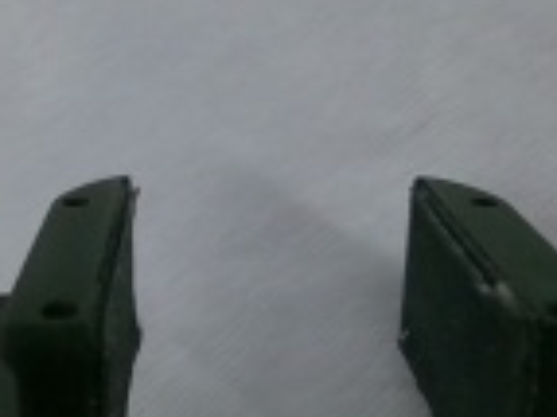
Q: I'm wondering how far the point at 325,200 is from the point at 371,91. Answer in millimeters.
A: 23 millimeters
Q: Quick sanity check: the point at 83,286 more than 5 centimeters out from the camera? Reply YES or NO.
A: YES
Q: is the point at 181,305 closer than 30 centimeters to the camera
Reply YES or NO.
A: YES
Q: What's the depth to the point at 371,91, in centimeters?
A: 15.7 centimeters
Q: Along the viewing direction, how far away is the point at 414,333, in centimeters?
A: 10.8 centimeters
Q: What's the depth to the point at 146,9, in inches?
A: 6.9 inches
